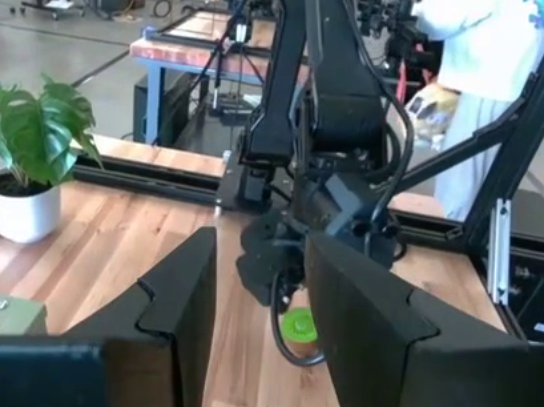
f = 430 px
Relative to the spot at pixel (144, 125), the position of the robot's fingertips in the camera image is lower.
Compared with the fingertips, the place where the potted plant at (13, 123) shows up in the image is higher.
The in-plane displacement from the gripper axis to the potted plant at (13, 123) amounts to 24.3 centimetres left and 4.7 centimetres down.
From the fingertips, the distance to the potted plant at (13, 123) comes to 44.6 centimetres.
